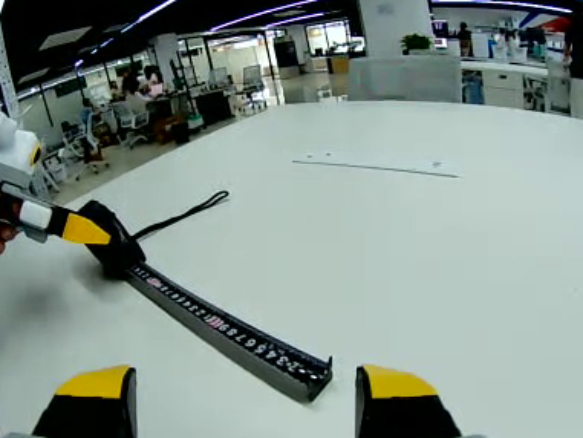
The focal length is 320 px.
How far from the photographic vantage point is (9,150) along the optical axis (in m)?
0.243

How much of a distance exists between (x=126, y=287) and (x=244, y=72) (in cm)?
554.4

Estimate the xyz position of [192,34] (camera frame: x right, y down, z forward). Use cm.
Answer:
(-173.0, -340.9, 505.0)

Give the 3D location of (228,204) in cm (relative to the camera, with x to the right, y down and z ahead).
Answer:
(-9.3, -2.2, 47.2)

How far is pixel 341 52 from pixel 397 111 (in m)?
5.010

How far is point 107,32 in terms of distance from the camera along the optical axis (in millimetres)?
4544

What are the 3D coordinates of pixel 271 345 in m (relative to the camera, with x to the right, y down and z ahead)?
(-0.012, 0.089, 0.216)

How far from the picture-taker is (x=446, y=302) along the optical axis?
0.786 ft

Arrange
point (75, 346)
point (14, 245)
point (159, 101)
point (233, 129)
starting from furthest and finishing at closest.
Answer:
1. point (159, 101)
2. point (233, 129)
3. point (14, 245)
4. point (75, 346)

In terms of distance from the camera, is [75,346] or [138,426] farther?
[75,346]

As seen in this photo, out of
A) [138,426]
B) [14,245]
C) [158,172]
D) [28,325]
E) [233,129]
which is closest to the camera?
[138,426]

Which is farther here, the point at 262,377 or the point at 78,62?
the point at 78,62

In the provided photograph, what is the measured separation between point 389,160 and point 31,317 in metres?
0.577

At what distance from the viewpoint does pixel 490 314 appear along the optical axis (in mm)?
216

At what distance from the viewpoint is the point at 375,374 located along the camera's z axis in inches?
3.68

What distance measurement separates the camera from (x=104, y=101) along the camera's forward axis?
482.6 centimetres

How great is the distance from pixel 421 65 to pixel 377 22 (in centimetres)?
448.2

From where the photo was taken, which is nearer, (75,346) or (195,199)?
(75,346)

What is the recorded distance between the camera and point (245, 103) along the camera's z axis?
502.2 centimetres

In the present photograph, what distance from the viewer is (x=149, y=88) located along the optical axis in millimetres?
4672

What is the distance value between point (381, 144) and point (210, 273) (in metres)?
0.434

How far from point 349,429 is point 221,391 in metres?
0.091

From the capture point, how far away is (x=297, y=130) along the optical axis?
2.641 ft
